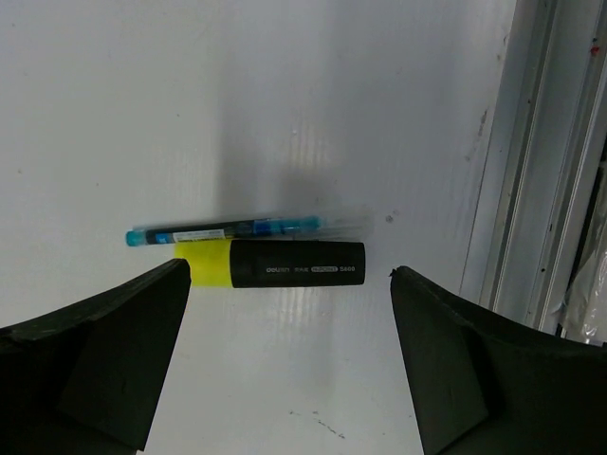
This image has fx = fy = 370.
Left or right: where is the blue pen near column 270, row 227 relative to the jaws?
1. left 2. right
1. left
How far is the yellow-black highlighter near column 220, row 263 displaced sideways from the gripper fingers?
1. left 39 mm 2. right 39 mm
1. left 39 mm
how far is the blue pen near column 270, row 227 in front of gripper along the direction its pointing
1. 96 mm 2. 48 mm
2. 48 mm
